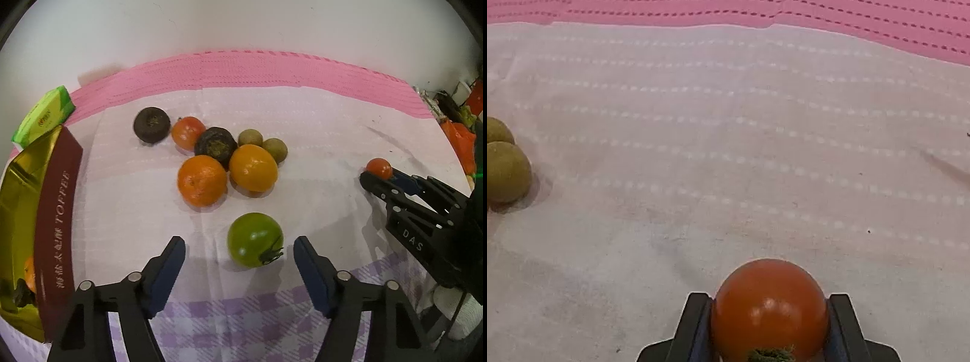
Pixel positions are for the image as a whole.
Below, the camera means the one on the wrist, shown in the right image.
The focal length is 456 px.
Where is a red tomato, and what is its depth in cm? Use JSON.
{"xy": [769, 317], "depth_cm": 10.2}
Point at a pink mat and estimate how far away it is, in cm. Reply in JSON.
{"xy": [838, 2], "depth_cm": 25.4}
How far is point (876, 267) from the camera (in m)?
0.140
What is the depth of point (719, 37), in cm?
22.9
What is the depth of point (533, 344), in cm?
12.4
